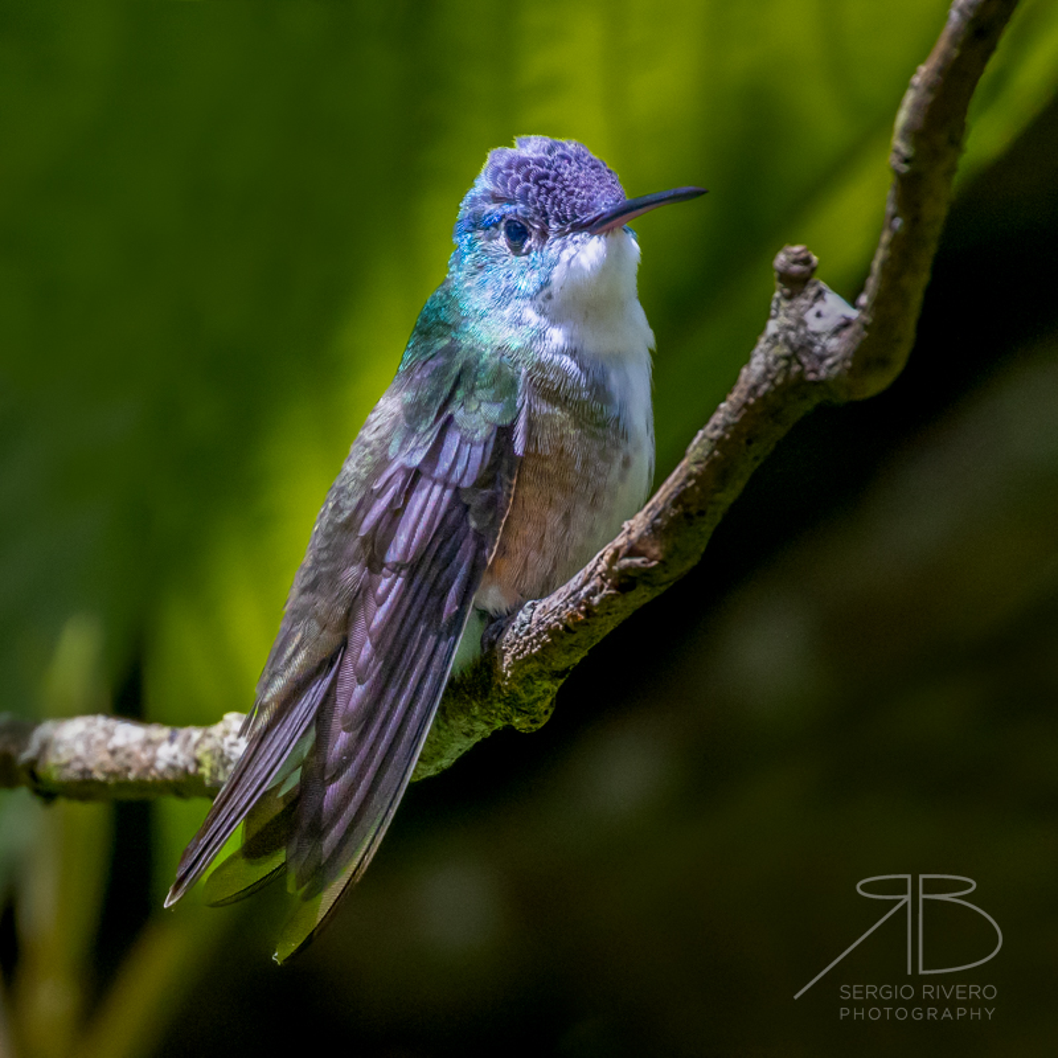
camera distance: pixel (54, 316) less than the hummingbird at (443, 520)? Nope.
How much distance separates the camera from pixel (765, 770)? Roughly 152 mm.
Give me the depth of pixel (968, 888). Roughly 147 mm.
